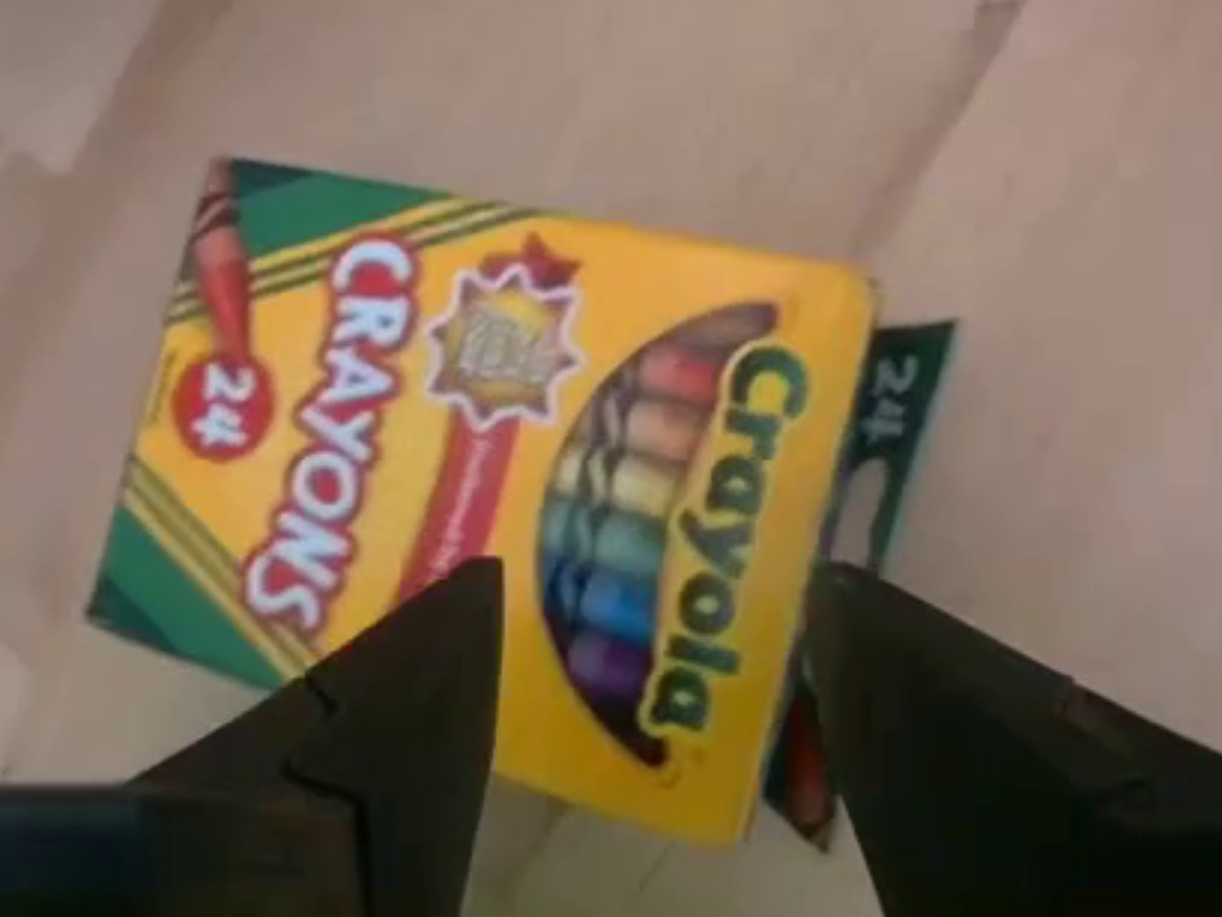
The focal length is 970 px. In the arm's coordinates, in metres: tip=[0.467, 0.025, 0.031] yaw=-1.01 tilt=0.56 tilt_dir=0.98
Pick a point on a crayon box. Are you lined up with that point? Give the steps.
Crayon box: pixel (503, 533)
Spot straight below the gripper: (680, 592)
Gap right in the picture ~ -0.022 m
Gap up in the picture ~ 0.007 m
Picture right, in the arm's axes = (cos(yaw), sin(yaw)) = (cos(-1.01), sin(-1.01)) = (0.532, -0.847)
Picture up, in the arm's axes = (-sin(yaw), cos(yaw)) = (0.847, 0.532)
Move = gap right * picture right + gap up * picture up = -0.022 * (0.532, -0.847) + 0.007 * (0.847, 0.532) = (-0.006, 0.022) m
New position = tip + move = (0.467, 0.025) + (-0.006, 0.022) = (0.461, 0.047) m
Distance to move = sqrt((-0.006)**2 + 0.022**2) = 0.023 m
Lined up (within 0.02 m)? 0.023 >= 0.02, so no
